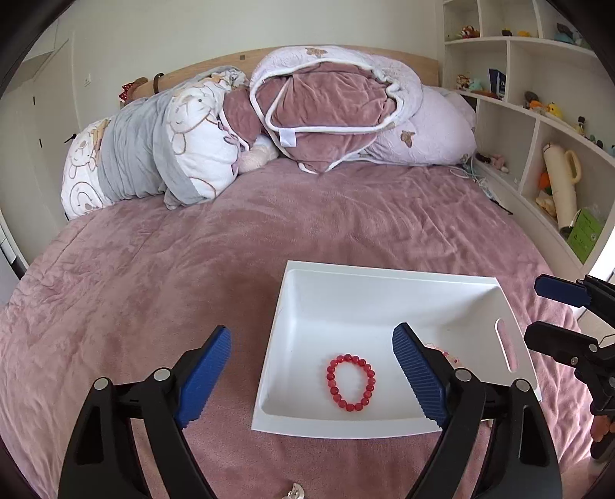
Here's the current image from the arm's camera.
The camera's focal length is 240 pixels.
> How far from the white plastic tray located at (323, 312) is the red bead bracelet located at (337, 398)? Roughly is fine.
Straight line: 11 centimetres.
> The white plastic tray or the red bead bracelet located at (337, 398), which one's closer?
That's the red bead bracelet.
